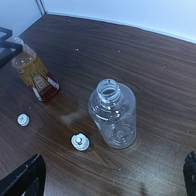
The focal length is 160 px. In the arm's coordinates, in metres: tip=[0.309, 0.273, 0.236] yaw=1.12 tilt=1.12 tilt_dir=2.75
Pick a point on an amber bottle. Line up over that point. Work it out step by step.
Amber bottle: pixel (35, 77)
Where the gripper would land: (131, 185)
Offset right in the picture ~ -0.192 m
Offset up in the picture ~ 0.209 m
Picture right, in the arm's axes = (cos(yaw), sin(yaw)) = (cos(1.12), sin(1.12)) = (0.436, 0.900)
Picture up, in the arm's axes = (-sin(yaw), cos(yaw)) = (-0.900, 0.436)
Move = offset right * picture right + offset up * picture up = -0.192 * (0.436, 0.900) + 0.209 * (-0.900, 0.436) = (-0.272, -0.082) m
New position = tip + move = (0.309, 0.273) + (-0.272, -0.082) = (0.037, 0.191) m
Length of the move = sqrt((-0.272)**2 + (-0.082)**2) = 0.284 m
Lined up before moving (within 0.02 m)? 0.284 >= 0.02, so no
